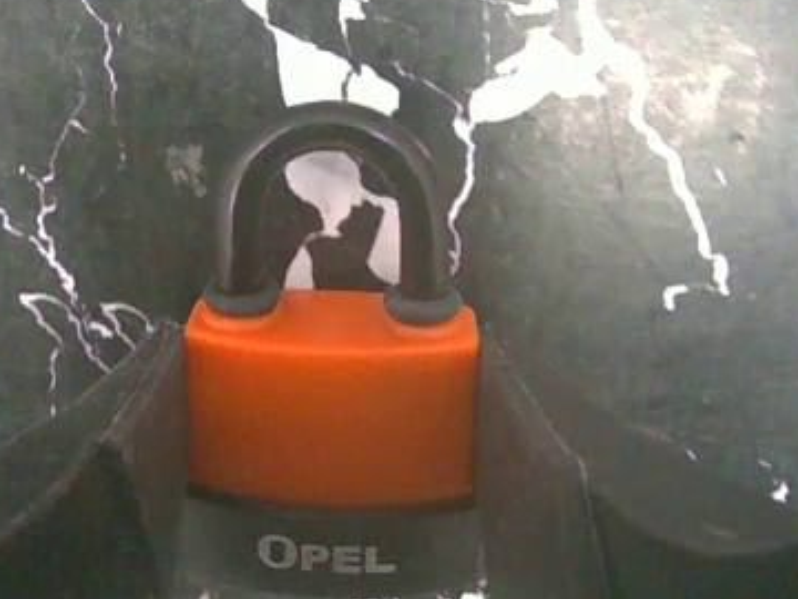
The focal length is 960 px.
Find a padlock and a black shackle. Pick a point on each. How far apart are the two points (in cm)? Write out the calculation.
Padlock: at (331, 371), depth ≈ 12.9 cm
Black shackle: at (324, 127), depth ≈ 13.2 cm
Gap in the image plane ≈ 3.3 cm
Depth gap = 13.2 - 12.9 = 0.3 cm
Distance = √(gap in the image plane² + depth gap²) = √(3.3² + 0.3²) = 3.3 cm
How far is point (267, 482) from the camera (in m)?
0.14
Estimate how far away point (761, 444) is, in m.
0.16
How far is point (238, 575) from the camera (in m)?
0.14
